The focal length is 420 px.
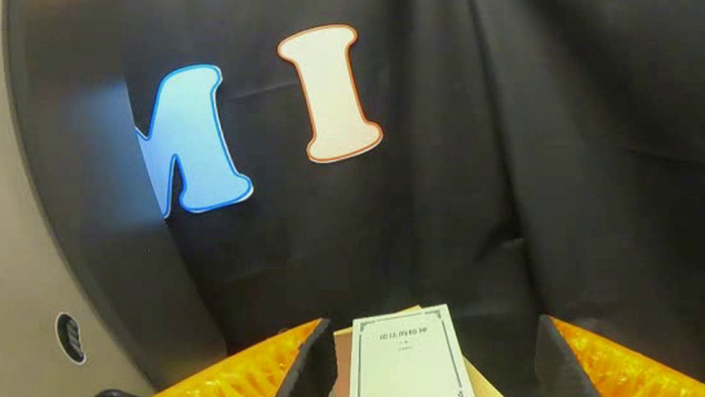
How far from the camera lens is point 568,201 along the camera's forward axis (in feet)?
2.260

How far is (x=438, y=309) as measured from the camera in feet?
2.084

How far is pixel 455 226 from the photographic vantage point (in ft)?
2.890

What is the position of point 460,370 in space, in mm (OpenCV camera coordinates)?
(132, 265, 498)

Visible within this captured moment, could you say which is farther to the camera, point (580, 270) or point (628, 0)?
point (580, 270)

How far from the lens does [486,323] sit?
35.00 inches

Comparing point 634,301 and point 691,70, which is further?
point 634,301

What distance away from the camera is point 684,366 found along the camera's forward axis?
1.914 ft

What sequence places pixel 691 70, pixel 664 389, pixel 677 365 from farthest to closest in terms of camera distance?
pixel 677 365
pixel 691 70
pixel 664 389

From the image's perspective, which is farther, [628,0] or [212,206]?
[212,206]

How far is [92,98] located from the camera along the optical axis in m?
0.383

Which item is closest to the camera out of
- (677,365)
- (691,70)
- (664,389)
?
(664,389)

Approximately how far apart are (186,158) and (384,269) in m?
0.502

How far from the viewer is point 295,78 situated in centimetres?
79.2

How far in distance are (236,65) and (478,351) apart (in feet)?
2.894

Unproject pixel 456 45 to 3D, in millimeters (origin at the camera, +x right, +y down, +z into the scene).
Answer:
(209, -359, 782)

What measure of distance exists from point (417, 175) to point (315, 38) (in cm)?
39.7

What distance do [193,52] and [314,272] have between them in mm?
565

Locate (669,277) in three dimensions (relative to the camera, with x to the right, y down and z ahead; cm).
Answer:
(56.3, 18.6, 58.0)

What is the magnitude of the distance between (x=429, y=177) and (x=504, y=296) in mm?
354

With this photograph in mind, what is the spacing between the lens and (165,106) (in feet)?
2.331

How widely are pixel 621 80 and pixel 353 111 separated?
523 mm

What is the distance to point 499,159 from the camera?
2.663 feet
